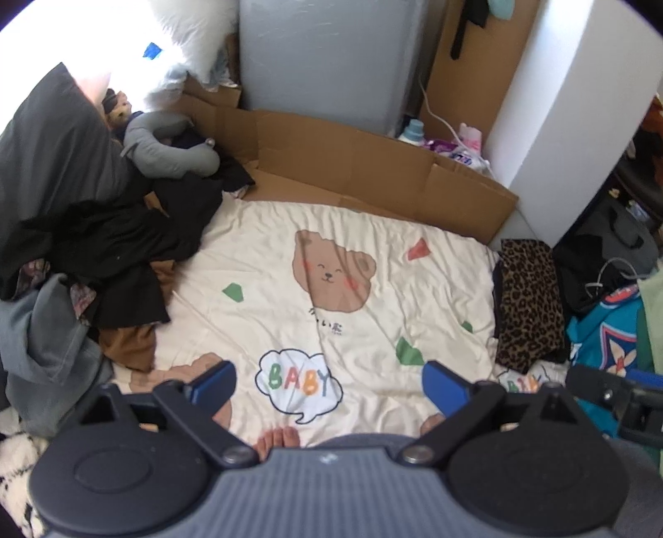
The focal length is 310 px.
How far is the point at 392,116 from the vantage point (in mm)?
694

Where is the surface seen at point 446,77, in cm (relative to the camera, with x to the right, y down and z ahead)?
(36.2, -65.5, 71.0)

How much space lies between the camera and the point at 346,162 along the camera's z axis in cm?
78.4

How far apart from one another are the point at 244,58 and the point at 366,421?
927mm

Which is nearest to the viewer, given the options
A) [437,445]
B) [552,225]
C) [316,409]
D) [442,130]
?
[437,445]

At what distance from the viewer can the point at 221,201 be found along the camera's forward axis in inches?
29.51

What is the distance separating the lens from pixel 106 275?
515mm

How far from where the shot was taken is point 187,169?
67.3cm

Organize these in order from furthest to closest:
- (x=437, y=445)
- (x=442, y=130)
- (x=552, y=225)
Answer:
(x=442, y=130), (x=552, y=225), (x=437, y=445)

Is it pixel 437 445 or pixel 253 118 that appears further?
pixel 253 118

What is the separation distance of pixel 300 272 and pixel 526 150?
622 mm

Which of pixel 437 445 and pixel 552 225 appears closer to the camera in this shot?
pixel 437 445

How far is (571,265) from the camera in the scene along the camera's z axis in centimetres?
69.6

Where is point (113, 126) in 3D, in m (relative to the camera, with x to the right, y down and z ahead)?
(-0.585, -0.450, 0.581)

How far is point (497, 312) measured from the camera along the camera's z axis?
661mm

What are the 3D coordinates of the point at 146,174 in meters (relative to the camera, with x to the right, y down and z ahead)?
(-0.465, -0.298, 0.631)

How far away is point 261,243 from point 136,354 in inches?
15.28

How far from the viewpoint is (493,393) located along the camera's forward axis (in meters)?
0.083

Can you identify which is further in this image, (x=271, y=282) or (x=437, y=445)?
(x=271, y=282)

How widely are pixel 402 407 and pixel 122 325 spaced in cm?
58.9

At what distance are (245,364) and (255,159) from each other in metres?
0.654

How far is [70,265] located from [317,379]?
0.576 meters

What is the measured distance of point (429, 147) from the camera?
0.705 m
